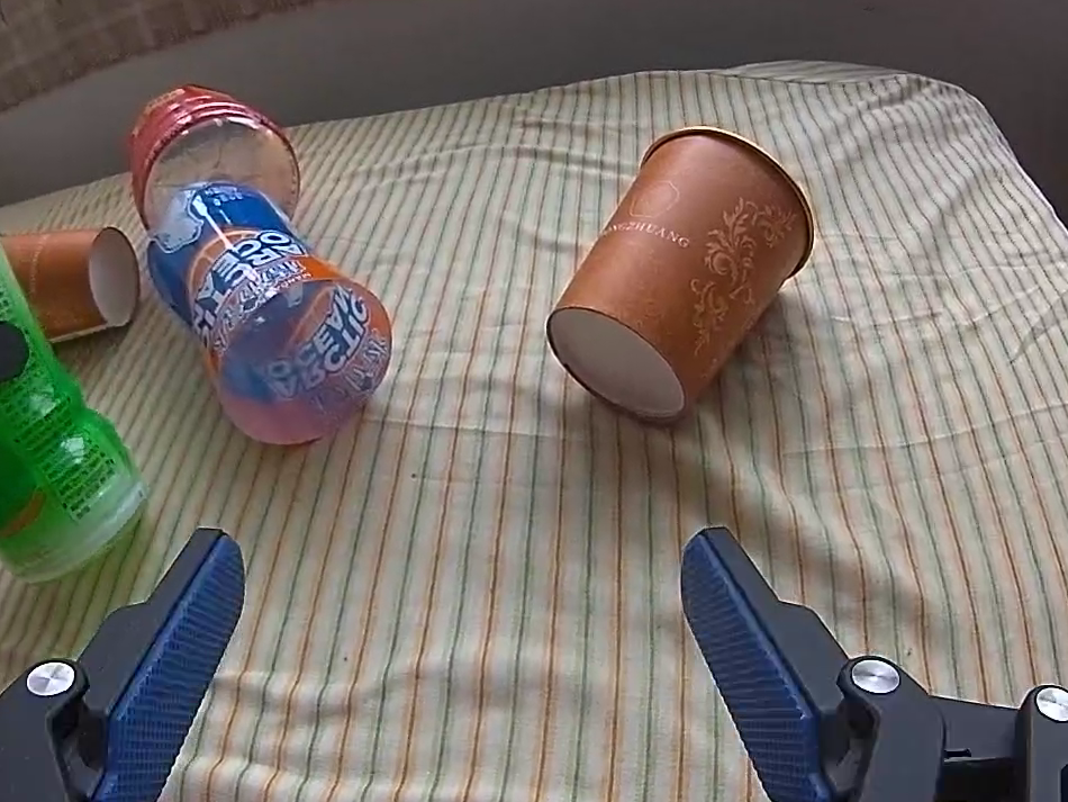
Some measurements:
the brown paper cup seen at [711, 226] breadth: 5.7cm
